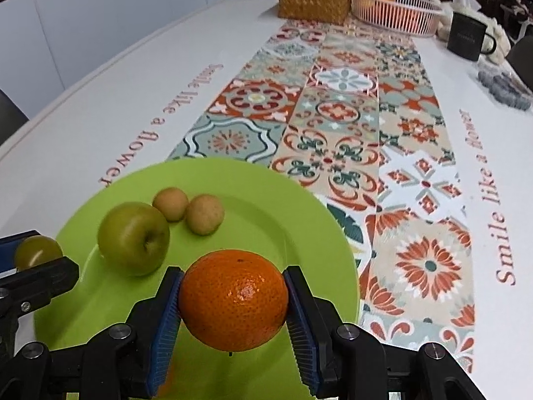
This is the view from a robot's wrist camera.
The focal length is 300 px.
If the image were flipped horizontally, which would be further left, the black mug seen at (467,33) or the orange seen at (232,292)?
the black mug
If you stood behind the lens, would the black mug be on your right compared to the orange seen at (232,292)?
yes
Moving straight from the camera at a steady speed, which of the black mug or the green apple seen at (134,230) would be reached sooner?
the green apple
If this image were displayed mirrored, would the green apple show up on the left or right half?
right
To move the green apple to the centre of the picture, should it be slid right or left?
right
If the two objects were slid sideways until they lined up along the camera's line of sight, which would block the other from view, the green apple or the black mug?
the green apple
